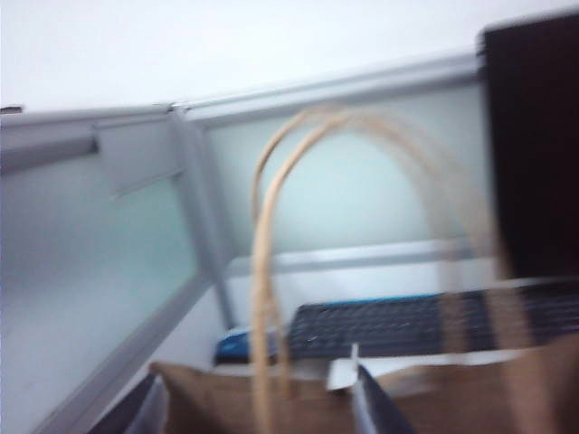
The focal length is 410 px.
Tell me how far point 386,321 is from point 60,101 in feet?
2.194

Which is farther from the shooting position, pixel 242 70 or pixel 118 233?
pixel 242 70

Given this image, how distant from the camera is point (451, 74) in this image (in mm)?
571

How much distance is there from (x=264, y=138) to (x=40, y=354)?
17.45 inches

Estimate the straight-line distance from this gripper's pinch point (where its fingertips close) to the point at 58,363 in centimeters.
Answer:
39.8

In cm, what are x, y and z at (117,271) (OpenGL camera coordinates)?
(-22.0, -6.6, -50.4)

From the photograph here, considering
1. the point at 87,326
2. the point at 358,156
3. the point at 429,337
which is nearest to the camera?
the point at 87,326

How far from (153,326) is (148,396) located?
506mm

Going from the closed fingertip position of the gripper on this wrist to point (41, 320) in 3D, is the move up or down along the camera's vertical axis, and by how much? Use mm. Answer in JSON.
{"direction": "down", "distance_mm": 60}

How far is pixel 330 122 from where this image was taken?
2.099 feet

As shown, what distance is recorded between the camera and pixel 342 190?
2.270ft

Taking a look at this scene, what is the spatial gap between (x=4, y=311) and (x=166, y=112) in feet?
1.222

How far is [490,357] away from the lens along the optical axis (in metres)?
0.520

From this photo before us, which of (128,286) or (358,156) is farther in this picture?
(358,156)

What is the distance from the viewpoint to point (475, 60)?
55.8 cm

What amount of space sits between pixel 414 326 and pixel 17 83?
2.590 feet

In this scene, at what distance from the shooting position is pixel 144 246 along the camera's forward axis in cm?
56.2

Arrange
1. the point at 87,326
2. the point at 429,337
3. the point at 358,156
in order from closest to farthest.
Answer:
the point at 87,326
the point at 429,337
the point at 358,156

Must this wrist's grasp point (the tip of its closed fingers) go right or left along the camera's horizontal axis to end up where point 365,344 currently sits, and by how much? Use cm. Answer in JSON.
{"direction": "right", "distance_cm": 10.4}

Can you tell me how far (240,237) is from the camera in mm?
764

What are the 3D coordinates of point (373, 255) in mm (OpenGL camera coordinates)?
(127, -63, -688)

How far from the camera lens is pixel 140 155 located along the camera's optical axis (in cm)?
55.5

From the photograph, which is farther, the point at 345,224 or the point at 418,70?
the point at 345,224

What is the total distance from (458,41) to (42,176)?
1.777 ft

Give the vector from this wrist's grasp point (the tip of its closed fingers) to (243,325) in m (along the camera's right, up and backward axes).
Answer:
(-0.092, -0.165, -0.686)

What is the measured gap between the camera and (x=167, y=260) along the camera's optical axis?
0.615m

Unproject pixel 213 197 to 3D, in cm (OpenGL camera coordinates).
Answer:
(-14.7, 3.6, -72.5)
